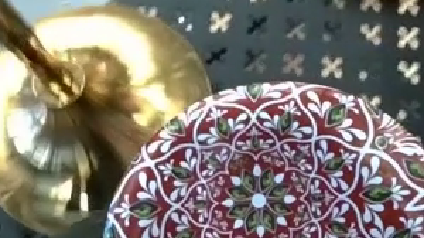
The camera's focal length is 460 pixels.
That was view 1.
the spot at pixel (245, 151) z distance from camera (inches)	3.0
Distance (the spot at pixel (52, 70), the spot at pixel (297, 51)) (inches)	2.7
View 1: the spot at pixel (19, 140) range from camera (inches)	4.4
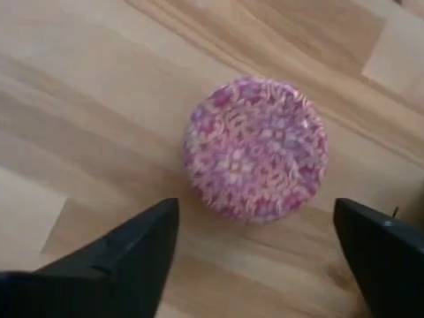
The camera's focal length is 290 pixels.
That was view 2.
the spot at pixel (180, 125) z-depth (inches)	6.3
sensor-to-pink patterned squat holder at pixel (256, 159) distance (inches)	4.5
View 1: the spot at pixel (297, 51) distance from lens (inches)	5.2
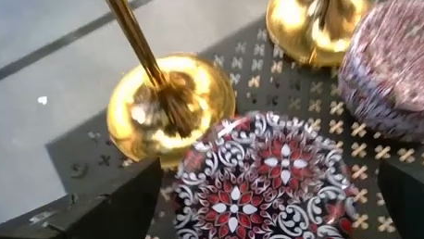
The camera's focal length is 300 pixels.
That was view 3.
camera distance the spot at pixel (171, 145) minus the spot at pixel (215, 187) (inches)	1.9
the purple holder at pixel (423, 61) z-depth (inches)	4.4
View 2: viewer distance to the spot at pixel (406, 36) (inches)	6.2
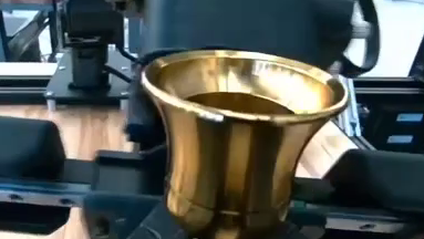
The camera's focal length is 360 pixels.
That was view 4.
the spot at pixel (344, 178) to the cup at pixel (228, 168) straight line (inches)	3.3
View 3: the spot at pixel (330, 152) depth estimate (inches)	4.0
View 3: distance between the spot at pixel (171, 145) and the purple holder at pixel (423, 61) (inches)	4.6
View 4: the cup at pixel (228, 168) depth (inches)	2.6
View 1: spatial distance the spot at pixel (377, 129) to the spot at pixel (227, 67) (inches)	2.5
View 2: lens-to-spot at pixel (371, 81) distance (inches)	6.2
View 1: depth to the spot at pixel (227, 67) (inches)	5.2
